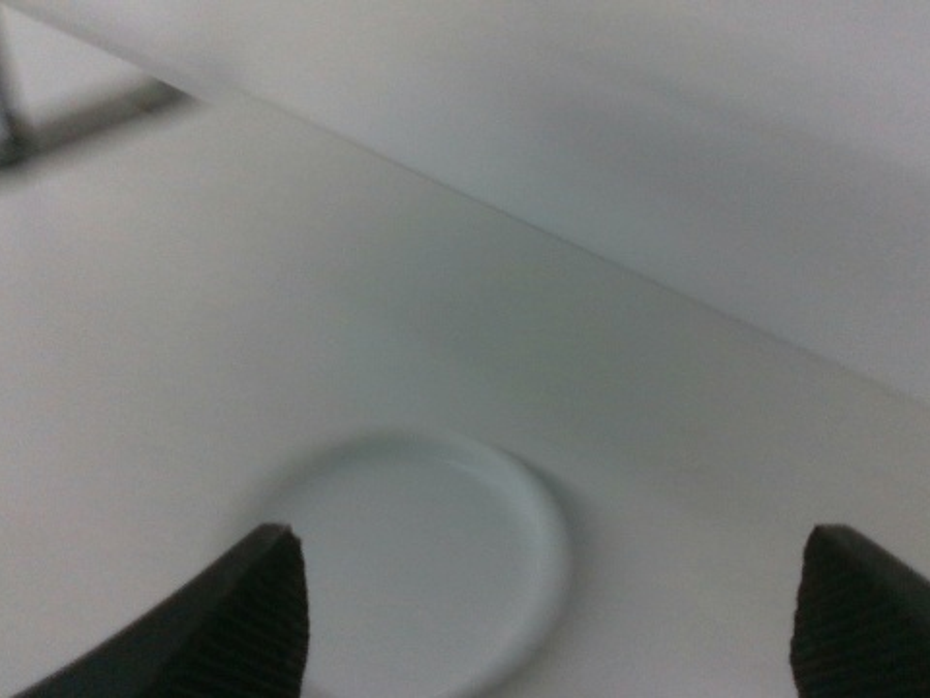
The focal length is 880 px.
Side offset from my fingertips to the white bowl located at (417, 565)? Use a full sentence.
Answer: With respect to the gripper tips, the lateral displacement of the white bowl located at (417, 565) is 6.3 centimeters to the left.
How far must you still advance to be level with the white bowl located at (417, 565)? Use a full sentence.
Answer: In the pointing direction, the distance still to close between the jaws and the white bowl located at (417, 565) is 33.1 centimeters.
